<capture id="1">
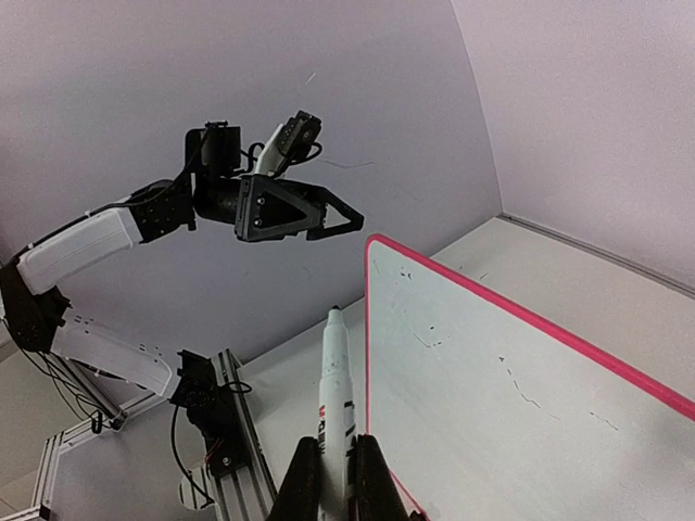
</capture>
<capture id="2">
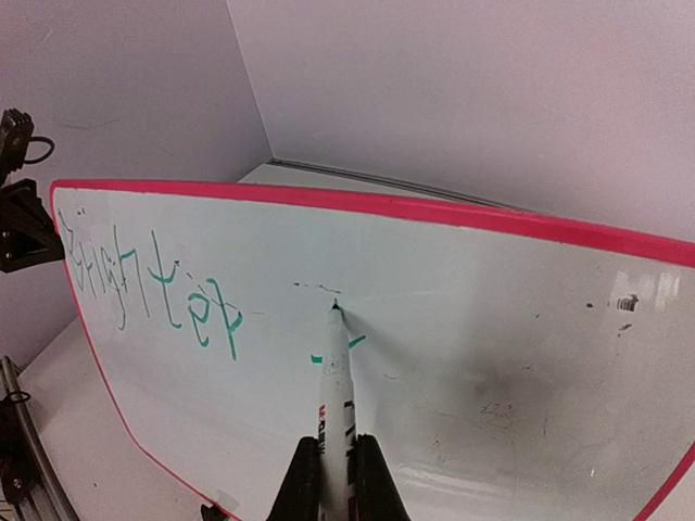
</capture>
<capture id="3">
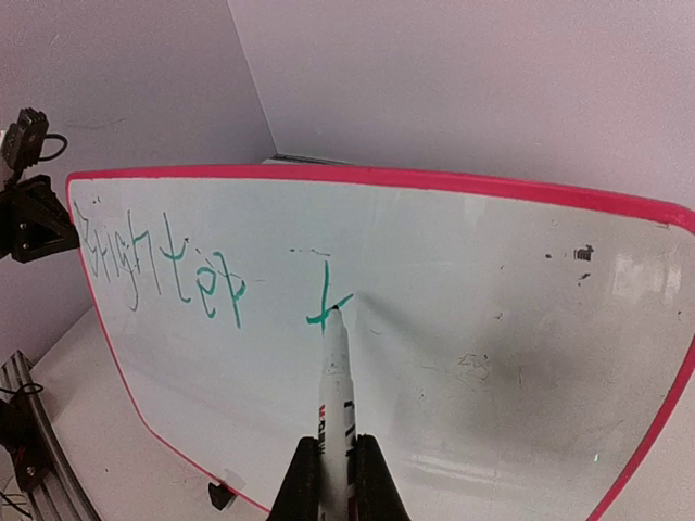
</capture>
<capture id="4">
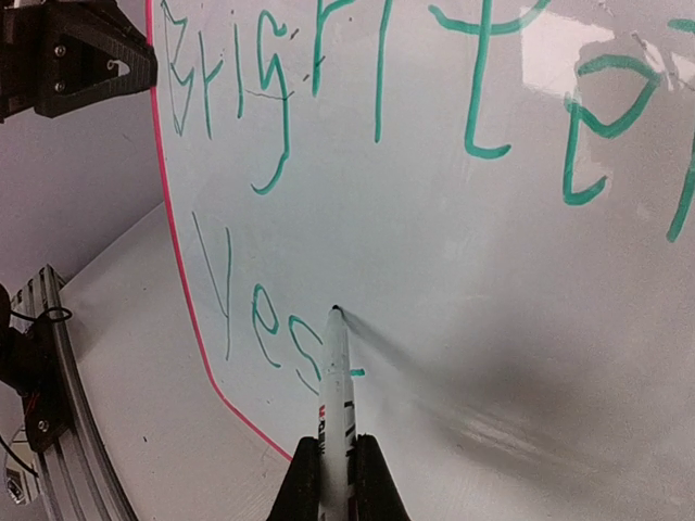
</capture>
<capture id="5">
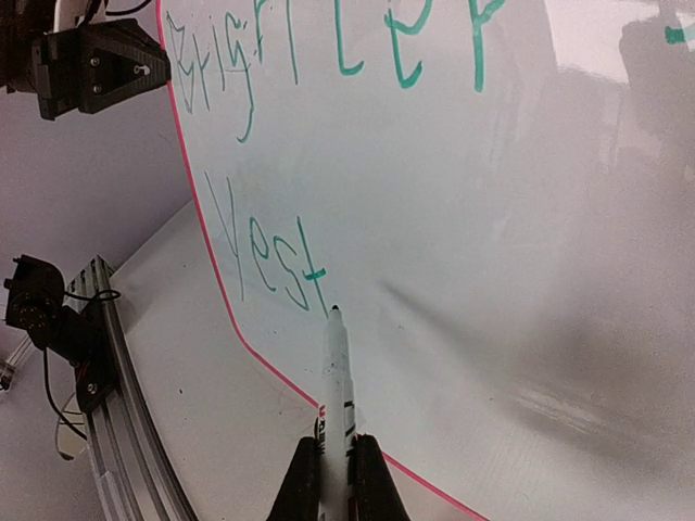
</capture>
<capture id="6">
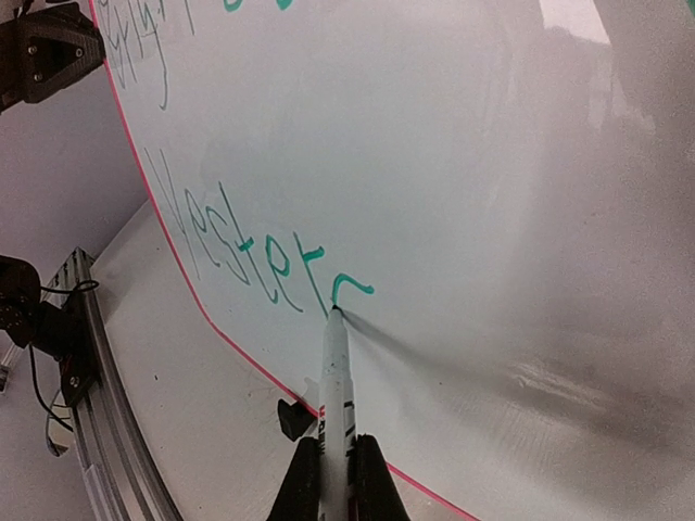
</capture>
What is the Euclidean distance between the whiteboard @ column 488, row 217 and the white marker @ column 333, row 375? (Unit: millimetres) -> 61 mm
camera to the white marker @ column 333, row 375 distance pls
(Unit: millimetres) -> 103 mm
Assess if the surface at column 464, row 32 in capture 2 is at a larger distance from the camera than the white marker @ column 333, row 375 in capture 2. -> yes
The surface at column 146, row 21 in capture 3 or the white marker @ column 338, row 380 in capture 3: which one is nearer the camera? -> the white marker @ column 338, row 380 in capture 3
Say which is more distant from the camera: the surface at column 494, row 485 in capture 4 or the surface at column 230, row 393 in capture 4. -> the surface at column 230, row 393 in capture 4
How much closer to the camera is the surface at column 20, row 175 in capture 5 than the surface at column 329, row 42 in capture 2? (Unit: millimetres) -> 165 mm
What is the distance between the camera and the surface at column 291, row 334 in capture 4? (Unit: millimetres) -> 160 mm
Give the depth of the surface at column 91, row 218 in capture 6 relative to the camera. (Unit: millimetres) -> 530 mm
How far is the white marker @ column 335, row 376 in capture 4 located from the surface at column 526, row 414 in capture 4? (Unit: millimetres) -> 58 mm
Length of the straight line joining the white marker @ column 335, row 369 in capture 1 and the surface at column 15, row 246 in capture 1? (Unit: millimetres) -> 723 mm
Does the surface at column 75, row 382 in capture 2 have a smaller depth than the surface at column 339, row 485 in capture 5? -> no
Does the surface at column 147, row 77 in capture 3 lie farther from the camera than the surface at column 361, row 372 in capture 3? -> yes
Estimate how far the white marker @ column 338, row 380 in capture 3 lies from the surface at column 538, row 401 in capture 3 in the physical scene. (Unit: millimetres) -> 79 mm
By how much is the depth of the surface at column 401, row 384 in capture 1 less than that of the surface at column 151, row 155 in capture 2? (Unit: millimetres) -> 279 mm
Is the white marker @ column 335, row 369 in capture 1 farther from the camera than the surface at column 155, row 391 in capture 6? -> no
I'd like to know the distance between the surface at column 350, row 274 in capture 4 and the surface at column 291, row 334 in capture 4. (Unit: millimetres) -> 54 mm
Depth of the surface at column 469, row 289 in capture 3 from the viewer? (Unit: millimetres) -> 122 mm
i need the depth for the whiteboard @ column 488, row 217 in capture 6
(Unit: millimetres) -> 69 mm
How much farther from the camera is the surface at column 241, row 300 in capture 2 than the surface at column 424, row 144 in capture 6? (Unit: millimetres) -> 85 mm
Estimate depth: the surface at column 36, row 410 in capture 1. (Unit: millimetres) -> 664 mm
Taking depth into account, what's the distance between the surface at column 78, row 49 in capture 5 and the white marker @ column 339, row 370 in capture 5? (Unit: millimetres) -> 270 mm
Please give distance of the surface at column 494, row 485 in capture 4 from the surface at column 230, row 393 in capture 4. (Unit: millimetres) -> 195 mm
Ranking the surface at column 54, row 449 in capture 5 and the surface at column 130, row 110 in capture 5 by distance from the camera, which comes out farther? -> the surface at column 130, row 110 in capture 5
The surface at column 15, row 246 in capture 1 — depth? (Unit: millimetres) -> 510 mm
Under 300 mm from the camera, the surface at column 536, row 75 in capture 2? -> no
